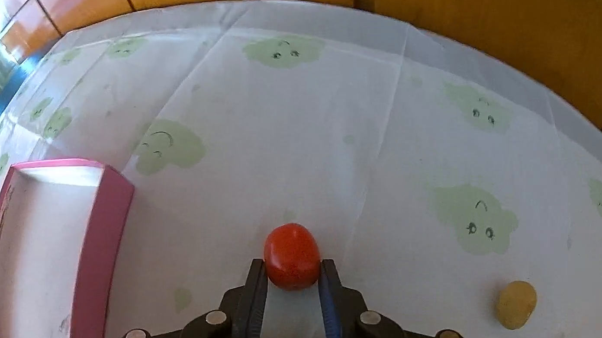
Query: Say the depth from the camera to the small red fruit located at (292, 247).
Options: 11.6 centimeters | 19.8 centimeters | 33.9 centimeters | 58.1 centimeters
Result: 11.6 centimeters
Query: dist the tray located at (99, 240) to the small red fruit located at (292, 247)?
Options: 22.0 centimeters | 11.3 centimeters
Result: 11.3 centimeters
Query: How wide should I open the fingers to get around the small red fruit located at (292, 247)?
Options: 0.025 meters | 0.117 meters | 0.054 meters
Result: 0.025 meters
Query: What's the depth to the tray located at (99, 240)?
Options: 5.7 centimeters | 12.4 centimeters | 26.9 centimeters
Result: 12.4 centimeters
